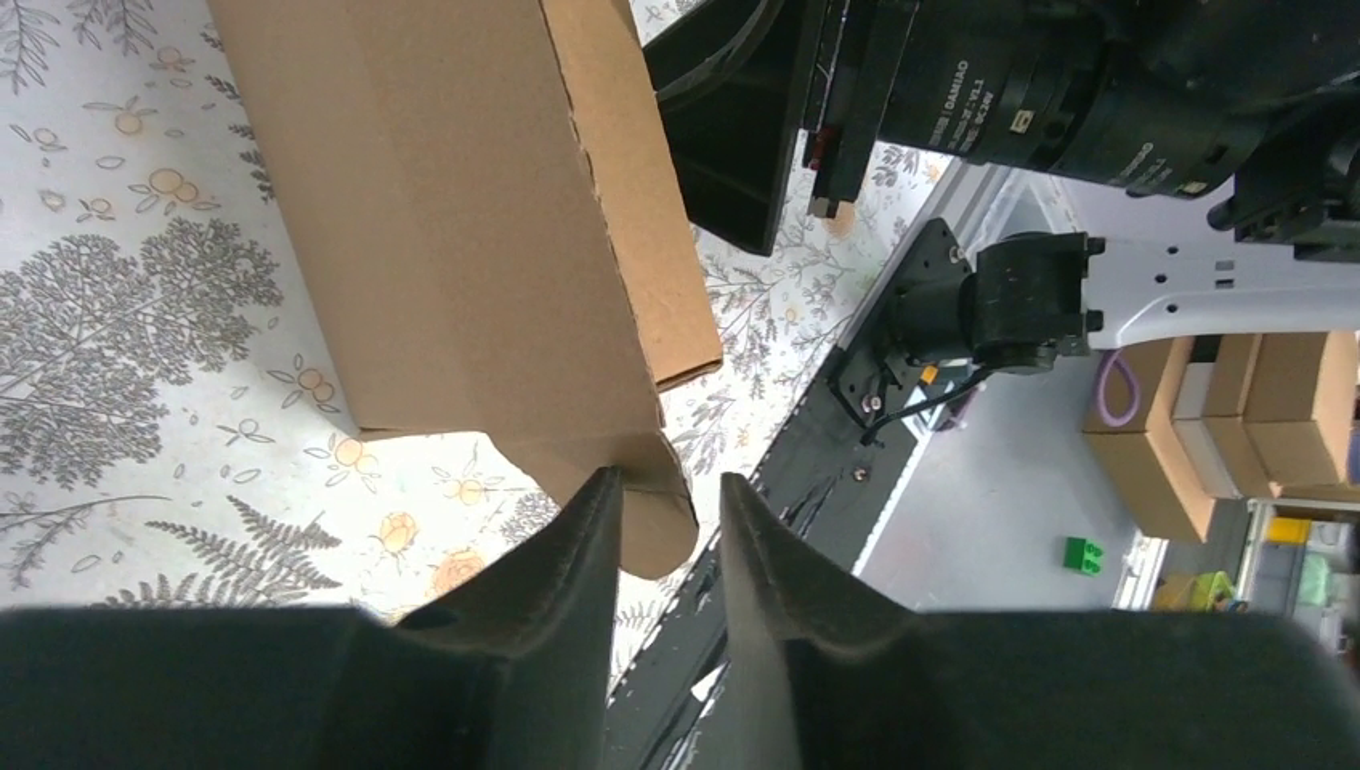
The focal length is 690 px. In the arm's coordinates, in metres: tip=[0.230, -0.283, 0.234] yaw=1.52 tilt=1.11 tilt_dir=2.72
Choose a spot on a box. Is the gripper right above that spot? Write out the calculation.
Box: pixel (456, 119)
Going straight down, the gripper lands at: (665, 478)
Offset right in the image ≈ -0.043 m
Offset up in the image ≈ 0.078 m
Image right, in the arm's axes = (cos(yaw), sin(yaw)) = (cos(1.52), sin(1.52)) = (0.051, 0.999)
Image up, in the arm's axes = (-sin(yaw), cos(yaw)) = (-0.999, 0.051)
Move = offset right × image right + offset up × image up = -0.043 × (0.051, 0.999) + 0.078 × (-0.999, 0.051) = (-0.080, -0.039) m
Goal = tip + move = (0.230, -0.283) + (-0.080, -0.039) = (0.150, -0.322) m
Distance to move = √((-0.080)² + (-0.039)²) = 0.089 m
Lined up (within 0.02 m)? 0.089 ≥ 0.02, so no
